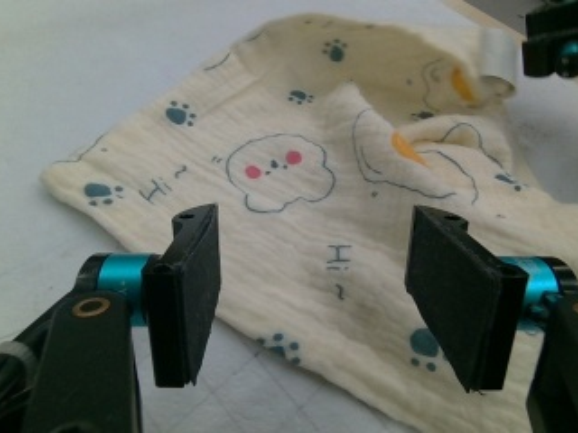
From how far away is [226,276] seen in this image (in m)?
0.16

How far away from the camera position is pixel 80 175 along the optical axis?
169mm

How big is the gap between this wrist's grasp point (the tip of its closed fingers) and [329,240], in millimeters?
61

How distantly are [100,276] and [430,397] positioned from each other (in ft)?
0.37

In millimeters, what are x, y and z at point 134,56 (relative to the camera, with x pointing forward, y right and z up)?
(234, -94, 97)

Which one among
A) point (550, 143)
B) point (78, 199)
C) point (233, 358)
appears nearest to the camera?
point (233, 358)

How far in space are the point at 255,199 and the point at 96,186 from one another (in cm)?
7.0

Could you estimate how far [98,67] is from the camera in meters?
0.22

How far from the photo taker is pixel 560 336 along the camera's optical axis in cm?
6.5

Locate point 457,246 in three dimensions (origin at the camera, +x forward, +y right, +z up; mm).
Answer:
(83, 35, -6)

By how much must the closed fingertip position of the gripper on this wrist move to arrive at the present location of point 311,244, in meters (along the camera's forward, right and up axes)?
(0.059, 0.004, -0.005)

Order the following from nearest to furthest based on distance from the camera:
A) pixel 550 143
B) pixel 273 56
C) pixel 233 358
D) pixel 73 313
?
pixel 73 313, pixel 233 358, pixel 273 56, pixel 550 143

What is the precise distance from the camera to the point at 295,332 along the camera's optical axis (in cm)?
14.9

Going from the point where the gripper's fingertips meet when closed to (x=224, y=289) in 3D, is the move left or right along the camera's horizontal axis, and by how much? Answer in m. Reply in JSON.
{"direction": "left", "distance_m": 0.031}

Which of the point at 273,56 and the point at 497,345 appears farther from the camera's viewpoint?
the point at 273,56

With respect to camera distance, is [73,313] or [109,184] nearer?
[73,313]

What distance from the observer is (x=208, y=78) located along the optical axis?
0.22m

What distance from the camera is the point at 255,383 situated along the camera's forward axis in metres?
0.14

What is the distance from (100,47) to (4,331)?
175mm

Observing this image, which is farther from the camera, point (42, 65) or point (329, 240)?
point (42, 65)

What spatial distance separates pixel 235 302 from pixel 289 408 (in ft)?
0.14

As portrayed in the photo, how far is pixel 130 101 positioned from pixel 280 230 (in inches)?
4.39

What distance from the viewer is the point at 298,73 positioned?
0.746 ft

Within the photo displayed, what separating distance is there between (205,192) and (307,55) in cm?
10.4

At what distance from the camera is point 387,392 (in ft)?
0.44

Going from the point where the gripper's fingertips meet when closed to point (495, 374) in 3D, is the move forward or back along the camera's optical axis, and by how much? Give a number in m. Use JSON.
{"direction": "back", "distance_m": 0.041}

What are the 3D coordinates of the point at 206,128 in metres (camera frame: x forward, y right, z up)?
(0.205, -0.043, 0.046)
